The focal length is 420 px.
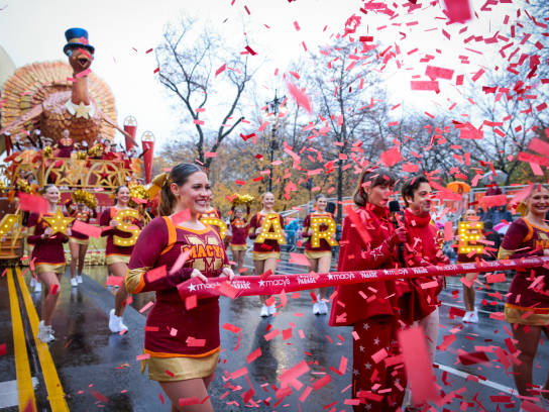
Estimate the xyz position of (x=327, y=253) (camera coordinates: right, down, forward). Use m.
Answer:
(1.10, 1.00, 8.75)

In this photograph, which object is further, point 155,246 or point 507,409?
point 507,409

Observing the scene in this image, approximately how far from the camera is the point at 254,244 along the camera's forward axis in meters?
8.45

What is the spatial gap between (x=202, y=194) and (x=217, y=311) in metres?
0.78

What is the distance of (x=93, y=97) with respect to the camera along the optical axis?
955 inches

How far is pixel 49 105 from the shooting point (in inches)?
825

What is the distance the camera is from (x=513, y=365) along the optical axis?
374 centimetres

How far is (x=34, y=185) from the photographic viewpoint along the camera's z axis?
15064 mm

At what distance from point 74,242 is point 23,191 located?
18.4 feet

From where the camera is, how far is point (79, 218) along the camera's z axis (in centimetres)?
1156

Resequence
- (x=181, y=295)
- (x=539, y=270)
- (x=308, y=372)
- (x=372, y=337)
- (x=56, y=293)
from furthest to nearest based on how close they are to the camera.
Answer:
(x=56, y=293) → (x=308, y=372) → (x=539, y=270) → (x=372, y=337) → (x=181, y=295)

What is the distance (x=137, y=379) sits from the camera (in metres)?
4.62

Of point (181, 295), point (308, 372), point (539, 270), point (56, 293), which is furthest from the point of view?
point (56, 293)

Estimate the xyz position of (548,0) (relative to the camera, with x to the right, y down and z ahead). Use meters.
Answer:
(6.61, -4.95, 10.24)

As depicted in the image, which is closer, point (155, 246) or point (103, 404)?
point (155, 246)

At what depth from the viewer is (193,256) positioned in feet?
8.68

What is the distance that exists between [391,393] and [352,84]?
54.2 ft

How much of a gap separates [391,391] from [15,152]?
20586 mm

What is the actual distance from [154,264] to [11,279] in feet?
37.9

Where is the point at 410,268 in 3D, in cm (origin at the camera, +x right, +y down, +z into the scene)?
(108, 50, 338)

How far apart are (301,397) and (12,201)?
42.9ft

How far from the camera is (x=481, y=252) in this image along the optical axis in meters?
8.16

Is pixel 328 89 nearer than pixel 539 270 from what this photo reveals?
No
